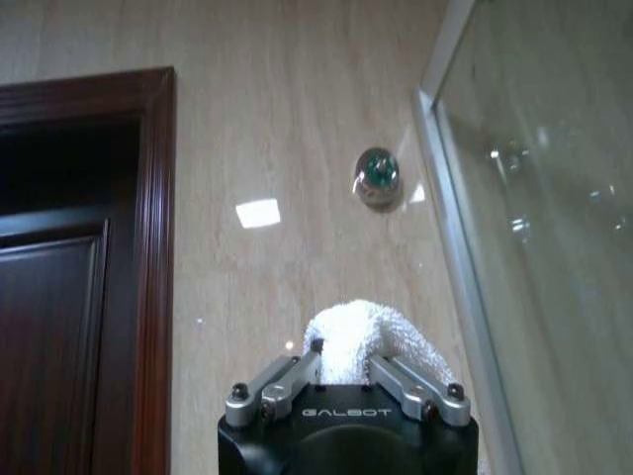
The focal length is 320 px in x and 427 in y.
Need the closer of the point at (x=377, y=23) and the point at (x=83, y=412) to the camera. point at (x=83, y=412)
Check: the point at (x=303, y=45) nearer than 50 cm to camera? Reply YES or NO. NO
distance from camera to the point at (x=357, y=145) (centimetres)? Roughly is fine. Just the number. 65
More than 44 cm between the camera and the point at (x=488, y=207)? Reply YES or NO. YES
Depth reading at the point at (x=47, y=371) (centimetres)? Roughly is fine. Just the number. 63
Estimate how far from the lens the point at (x=76, y=346) is. Report lengths in centimetres. Roughly is fine. Just the number. 64
